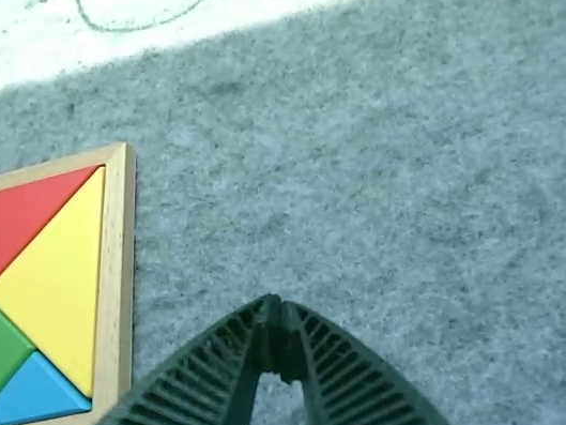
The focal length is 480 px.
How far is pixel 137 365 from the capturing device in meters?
0.178

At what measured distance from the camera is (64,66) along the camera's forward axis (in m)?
0.262

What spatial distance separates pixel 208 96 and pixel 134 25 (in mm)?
73

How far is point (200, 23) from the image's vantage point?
0.250m

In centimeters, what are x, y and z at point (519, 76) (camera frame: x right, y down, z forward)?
(9.2, -5.3, 18.5)

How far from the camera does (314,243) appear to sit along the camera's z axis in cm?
17.9

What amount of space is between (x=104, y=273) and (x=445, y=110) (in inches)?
5.75

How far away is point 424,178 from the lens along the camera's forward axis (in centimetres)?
17.8

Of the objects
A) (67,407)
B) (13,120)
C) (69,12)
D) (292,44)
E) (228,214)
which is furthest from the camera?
(69,12)

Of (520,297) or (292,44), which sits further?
(292,44)

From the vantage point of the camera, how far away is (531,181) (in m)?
0.165

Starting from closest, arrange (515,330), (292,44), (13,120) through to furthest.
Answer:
(515,330), (292,44), (13,120)

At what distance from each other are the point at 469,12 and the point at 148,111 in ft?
0.494

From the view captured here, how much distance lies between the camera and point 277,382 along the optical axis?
0.525 ft

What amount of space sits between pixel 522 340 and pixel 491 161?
2.55 inches

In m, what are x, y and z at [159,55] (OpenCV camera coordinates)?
(-0.061, -0.078, 0.247)

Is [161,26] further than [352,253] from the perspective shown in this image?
Yes

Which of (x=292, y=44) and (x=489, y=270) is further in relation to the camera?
(x=292, y=44)

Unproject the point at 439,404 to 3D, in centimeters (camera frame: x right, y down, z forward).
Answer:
(4.8, 5.9, 14.5)

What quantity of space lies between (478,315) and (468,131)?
71mm

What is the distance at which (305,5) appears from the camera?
23.5cm

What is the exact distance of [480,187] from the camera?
169 millimetres

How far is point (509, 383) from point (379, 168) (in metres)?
0.087
